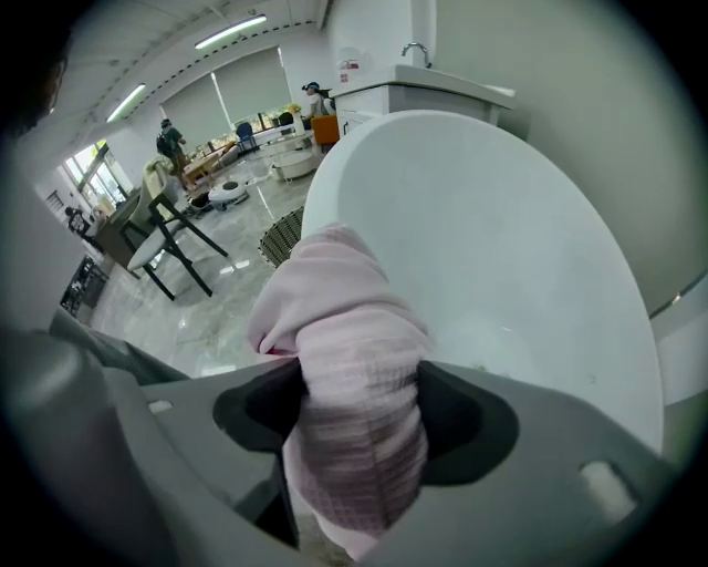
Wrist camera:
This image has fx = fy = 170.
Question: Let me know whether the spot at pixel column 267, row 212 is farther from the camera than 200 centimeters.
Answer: No.

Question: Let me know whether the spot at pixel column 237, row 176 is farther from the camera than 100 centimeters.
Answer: Yes.

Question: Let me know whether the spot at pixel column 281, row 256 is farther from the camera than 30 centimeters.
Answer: Yes.

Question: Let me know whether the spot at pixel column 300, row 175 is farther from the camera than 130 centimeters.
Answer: Yes.

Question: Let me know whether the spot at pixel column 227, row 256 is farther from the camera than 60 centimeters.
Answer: Yes.

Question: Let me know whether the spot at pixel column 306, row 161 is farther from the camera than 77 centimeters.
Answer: Yes.

